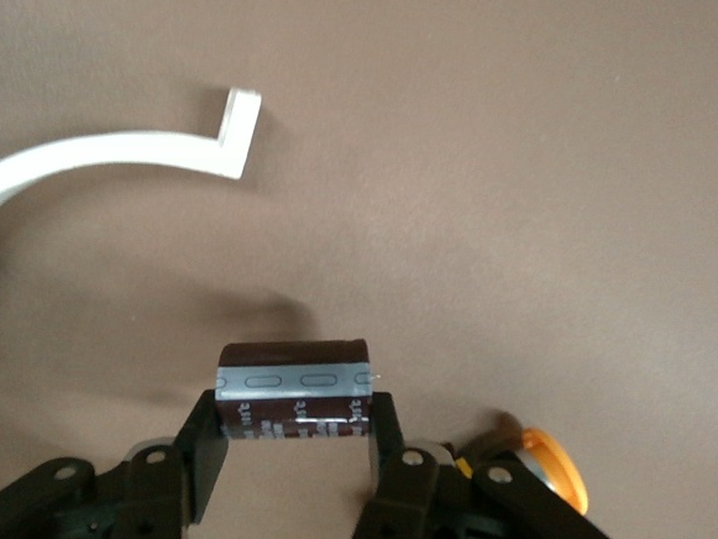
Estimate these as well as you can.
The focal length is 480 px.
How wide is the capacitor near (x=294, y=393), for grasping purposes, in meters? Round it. Approx. 0.03 m.
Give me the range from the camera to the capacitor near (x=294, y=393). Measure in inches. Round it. Approx. 5 in.
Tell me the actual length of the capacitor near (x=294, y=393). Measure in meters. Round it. Approx. 0.05 m.
